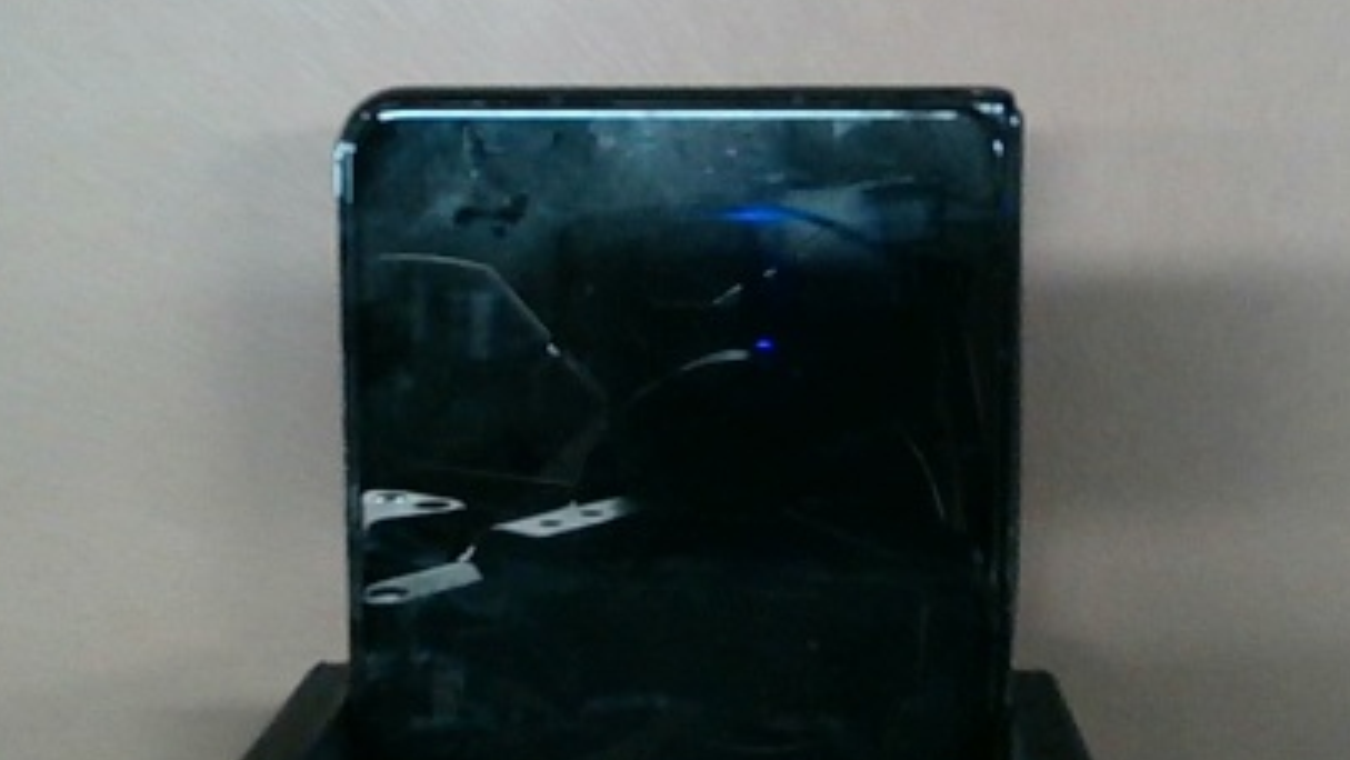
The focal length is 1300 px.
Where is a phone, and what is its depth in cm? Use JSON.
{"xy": [681, 341], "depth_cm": 13.0}
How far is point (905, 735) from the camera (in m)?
0.13
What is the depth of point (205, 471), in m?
0.16
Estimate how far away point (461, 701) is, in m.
0.13
